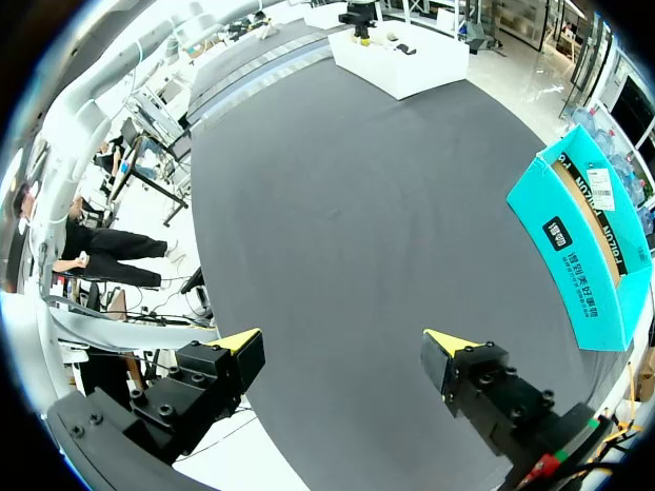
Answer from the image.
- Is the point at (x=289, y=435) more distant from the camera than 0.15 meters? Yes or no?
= Yes.
